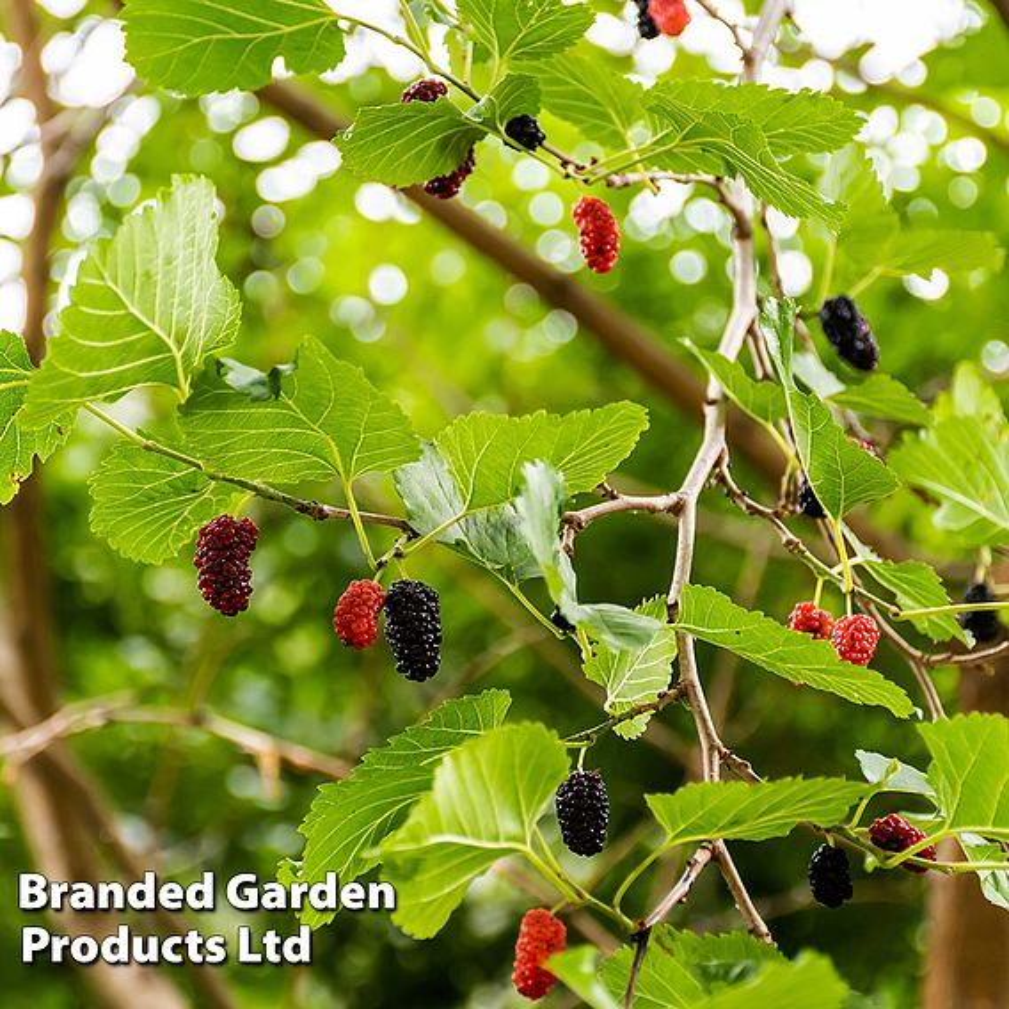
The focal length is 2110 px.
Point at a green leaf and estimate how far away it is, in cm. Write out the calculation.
Position in the image: (141, 308)
Edge pixels: (43, 425), (215, 212)
Size in the image = sqrt((215 - 43)**2 + (425 - 212)**2) = 274 px
Physical size ~ 7.0 cm
Distance = focal length * physical size / size in the image = 2110 * 7.0 / 274 = 53.9 cm
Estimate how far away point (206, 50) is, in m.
0.640
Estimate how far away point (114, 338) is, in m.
0.537
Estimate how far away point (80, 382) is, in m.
0.538
